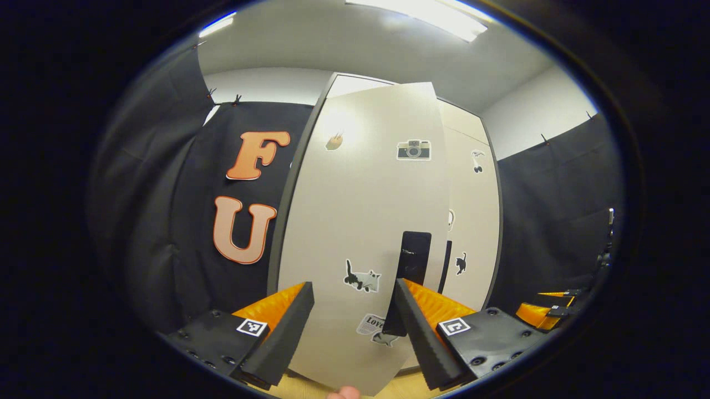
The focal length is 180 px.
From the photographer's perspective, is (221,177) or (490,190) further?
(221,177)

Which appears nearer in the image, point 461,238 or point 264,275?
point 461,238

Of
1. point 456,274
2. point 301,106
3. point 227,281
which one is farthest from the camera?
point 301,106

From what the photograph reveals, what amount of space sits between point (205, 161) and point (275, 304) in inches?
38.32

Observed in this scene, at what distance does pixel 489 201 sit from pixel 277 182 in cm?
82.4

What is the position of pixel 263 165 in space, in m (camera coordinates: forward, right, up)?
(0.777, -0.448, 0.202)

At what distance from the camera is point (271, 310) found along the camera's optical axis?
87 mm

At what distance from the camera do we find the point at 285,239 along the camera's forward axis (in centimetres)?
26.1

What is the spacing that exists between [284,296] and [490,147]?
1.850 ft

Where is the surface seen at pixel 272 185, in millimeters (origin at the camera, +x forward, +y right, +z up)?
(771, -384, 86)

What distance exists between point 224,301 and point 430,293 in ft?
3.387

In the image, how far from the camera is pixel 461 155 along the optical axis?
34.1 cm

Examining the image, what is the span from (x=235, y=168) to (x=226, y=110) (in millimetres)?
540

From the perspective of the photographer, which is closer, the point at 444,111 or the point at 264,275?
the point at 444,111

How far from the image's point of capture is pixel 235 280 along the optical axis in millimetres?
636

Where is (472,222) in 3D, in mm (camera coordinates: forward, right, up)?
(315, 252, -49)

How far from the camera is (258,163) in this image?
2.540 feet

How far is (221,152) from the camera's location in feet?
2.356

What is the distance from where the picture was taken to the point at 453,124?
0.363m

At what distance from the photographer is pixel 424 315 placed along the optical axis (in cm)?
8.3

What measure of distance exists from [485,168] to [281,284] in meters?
0.515

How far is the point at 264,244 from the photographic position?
2.305 feet

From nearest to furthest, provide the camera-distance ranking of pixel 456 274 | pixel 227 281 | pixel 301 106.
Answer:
pixel 456 274 → pixel 227 281 → pixel 301 106
